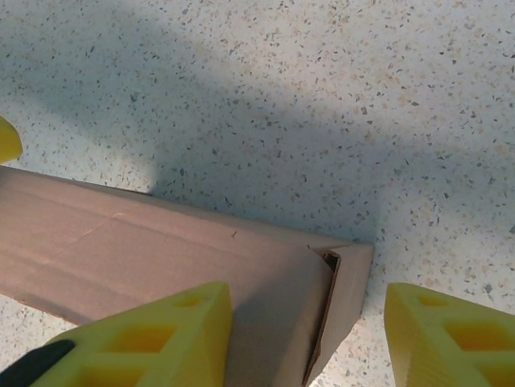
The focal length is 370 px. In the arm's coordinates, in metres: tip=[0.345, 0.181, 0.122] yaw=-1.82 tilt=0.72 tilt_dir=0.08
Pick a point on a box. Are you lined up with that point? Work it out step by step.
Box: at (89, 251)
Going straight down, the gripper lands at: (308, 301)
Offset right in the picture ≈ -0.072 m
Offset up in the picture ≈ 0.013 m
Picture right, in the arm's axes = (cos(yaw), sin(yaw)) = (cos(-1.82), sin(-1.82)) = (-0.247, -0.969)
Picture up, in the arm's axes = (-sin(yaw), cos(yaw)) = (0.969, -0.247)
Move = offset right × picture right + offset up × picture up = -0.072 × (-0.247, -0.969) + 0.013 × (0.969, -0.247) = (0.030, 0.067) m
Target = tip + move = (0.345, 0.181) + (0.030, 0.067) = (0.375, 0.248) m
Distance to move = √(0.030² + 0.067²) = 0.073 m
Lined up (within 0.02 m)? 0.073 ≥ 0.02, so no
